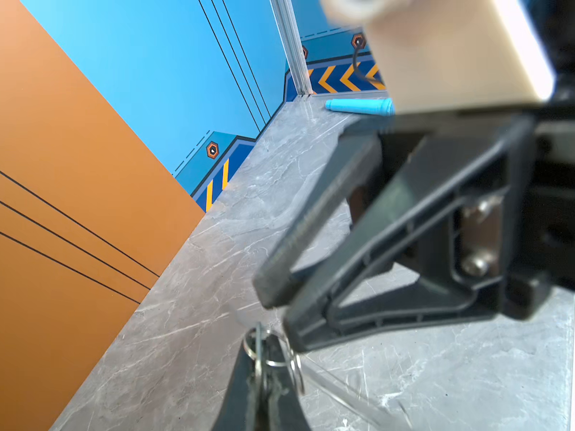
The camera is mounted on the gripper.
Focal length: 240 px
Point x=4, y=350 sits 38 cm from the camera.
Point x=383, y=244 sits 8 cm from the camera.
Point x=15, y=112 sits 33 cm from the camera.
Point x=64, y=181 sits 40 cm from the camera.
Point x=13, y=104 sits 33 cm from the camera.
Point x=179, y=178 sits 60 cm from the camera.
